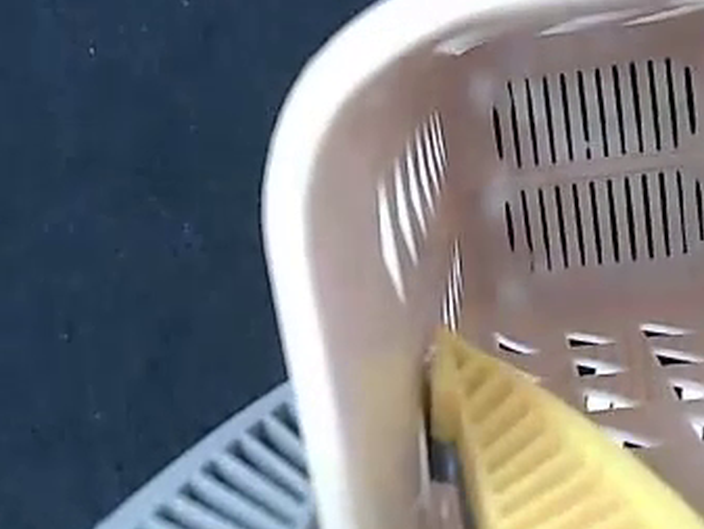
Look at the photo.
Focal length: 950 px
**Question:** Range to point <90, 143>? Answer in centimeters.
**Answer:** The depth is 21.7 cm.

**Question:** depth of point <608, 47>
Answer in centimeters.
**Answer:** About 19.8 cm from the camera.

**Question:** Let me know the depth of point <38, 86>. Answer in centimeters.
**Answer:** About 21.7 cm.

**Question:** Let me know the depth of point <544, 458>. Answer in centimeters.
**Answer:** Approximately 10.3 cm.

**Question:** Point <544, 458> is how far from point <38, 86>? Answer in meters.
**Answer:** ~0.157 m

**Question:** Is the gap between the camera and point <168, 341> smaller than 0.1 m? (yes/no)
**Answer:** no

